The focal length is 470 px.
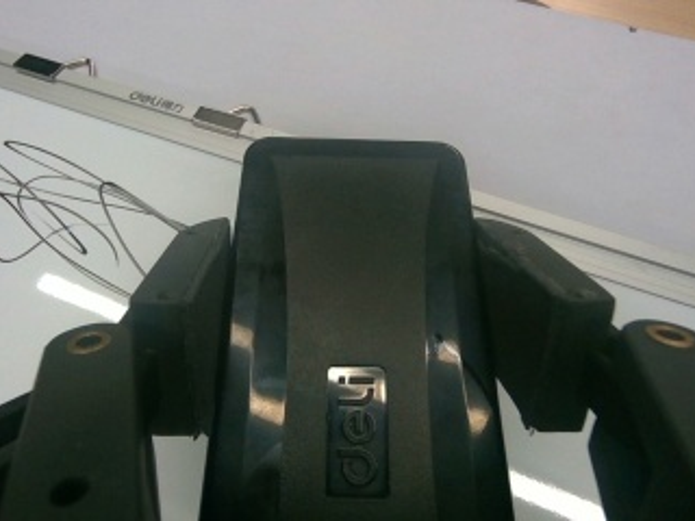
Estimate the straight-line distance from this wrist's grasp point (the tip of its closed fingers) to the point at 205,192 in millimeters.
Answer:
72

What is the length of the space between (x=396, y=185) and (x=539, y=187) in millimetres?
105

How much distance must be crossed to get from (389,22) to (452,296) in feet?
0.596

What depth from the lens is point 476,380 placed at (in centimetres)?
7.8

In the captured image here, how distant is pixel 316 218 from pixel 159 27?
6.94 inches

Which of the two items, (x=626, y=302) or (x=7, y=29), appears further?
(x=7, y=29)

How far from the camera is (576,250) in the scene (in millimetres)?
154

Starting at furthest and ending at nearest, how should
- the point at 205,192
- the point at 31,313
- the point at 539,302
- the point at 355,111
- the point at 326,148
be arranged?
the point at 355,111 → the point at 205,192 → the point at 31,313 → the point at 326,148 → the point at 539,302

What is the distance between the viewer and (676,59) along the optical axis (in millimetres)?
221

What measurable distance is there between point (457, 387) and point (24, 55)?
8.12 inches

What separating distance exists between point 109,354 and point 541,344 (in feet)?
0.208

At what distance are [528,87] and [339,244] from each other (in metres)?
0.159

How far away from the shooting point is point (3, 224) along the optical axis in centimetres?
14.6

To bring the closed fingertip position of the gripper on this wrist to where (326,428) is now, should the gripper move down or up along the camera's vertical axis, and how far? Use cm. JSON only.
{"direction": "down", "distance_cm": 1.9}

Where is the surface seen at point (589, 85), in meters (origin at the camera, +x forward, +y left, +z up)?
(0.209, -0.104, 0.075)

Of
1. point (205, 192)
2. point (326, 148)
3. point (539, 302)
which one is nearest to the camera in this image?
point (539, 302)

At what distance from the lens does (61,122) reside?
0.549 ft

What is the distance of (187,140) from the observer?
0.165 m

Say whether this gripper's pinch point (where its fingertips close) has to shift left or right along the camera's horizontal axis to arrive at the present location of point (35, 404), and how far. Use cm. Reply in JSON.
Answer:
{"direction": "left", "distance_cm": 3.8}

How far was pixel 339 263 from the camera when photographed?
84 millimetres

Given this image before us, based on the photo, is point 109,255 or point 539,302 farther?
point 109,255

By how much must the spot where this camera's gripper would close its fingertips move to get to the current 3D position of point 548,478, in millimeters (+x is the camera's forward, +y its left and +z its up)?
(9, -49, -49)

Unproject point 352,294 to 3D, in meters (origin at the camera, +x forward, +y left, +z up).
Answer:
(0.082, -0.001, -0.006)

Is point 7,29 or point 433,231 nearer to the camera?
point 433,231

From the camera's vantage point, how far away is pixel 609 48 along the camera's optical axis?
223 millimetres

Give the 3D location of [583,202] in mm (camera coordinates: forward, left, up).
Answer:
(176, -85, 21)

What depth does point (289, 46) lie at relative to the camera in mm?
209
